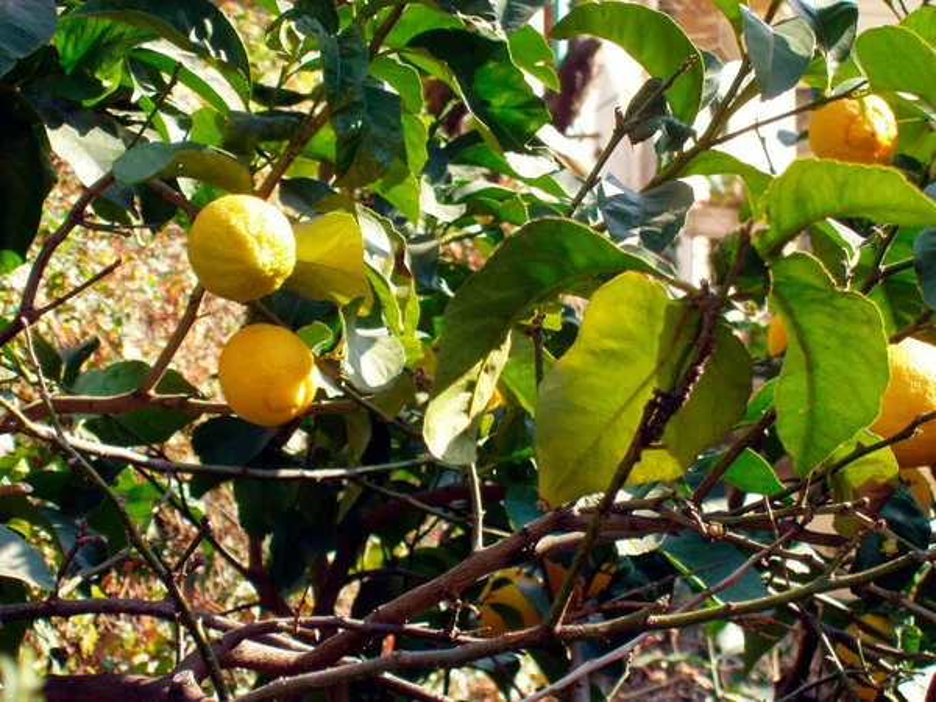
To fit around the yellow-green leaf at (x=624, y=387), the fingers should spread 9.0cm.
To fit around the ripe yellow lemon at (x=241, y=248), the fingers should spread 6.5cm.
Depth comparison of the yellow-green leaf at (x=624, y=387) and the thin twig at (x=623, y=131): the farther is the thin twig.
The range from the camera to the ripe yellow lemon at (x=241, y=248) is 99.6cm.
